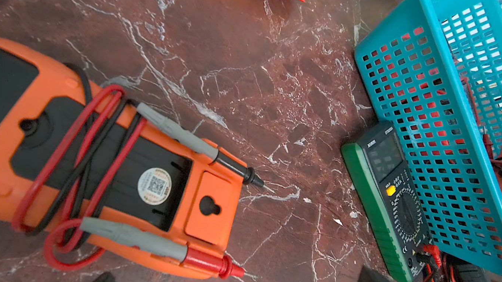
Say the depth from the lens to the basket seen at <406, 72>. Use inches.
11.3in

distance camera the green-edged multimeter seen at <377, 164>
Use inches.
11.2in

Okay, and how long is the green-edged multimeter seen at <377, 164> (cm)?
16.7cm

